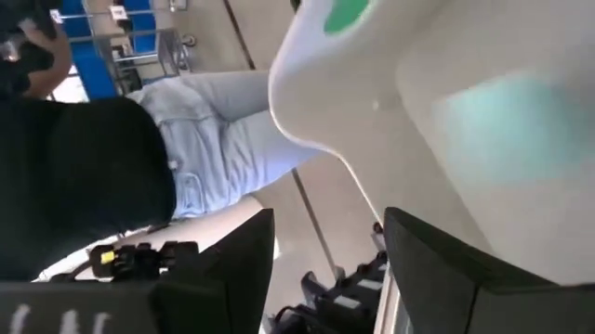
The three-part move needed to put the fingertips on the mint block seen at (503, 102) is 8.3 centimeters to the right, 3.6 centimeters up and 4.2 centimeters forward.
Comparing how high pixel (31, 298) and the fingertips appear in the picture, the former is lower.
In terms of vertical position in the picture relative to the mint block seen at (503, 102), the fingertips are further down.
